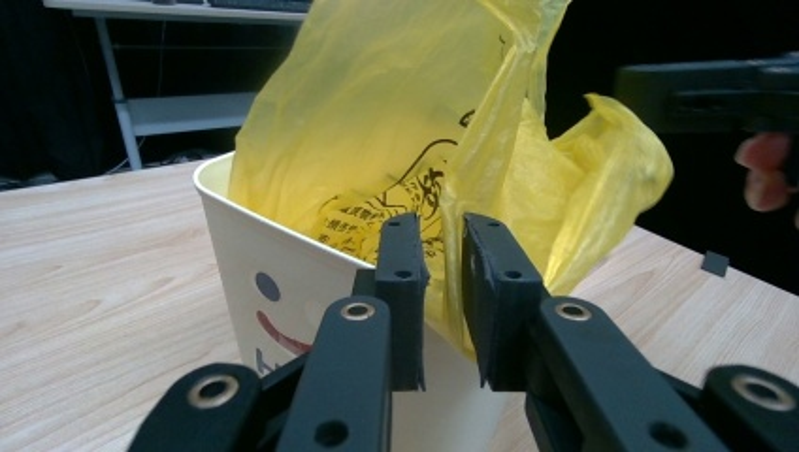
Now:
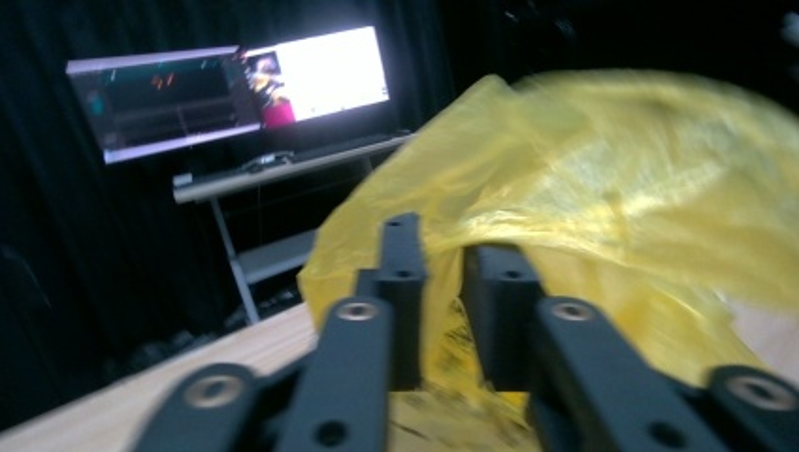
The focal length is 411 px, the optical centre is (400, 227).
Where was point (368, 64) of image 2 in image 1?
out of view
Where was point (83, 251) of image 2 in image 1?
out of view
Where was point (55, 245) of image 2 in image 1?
out of view
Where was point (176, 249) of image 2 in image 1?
[42, 71]
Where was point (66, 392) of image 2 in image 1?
out of view
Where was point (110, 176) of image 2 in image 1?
out of view
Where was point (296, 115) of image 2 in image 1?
out of view
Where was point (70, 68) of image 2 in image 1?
out of view
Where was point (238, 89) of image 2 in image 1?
out of view
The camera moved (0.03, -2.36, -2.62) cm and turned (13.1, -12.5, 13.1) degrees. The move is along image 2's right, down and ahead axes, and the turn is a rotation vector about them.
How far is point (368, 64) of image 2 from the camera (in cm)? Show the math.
In image 1: out of view, so can't triangulate
Depth: about 198.2 cm
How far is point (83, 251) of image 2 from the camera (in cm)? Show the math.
In image 1: out of view, so can't triangulate
Depth: about 173.0 cm
